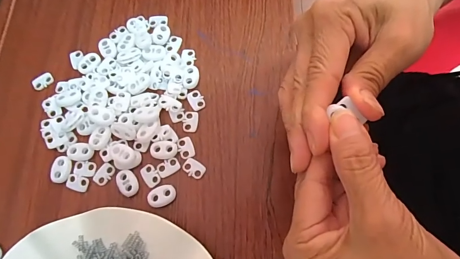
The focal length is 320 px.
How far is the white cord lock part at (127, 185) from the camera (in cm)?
26.3
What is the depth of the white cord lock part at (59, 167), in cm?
27.0
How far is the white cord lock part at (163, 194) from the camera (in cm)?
25.8
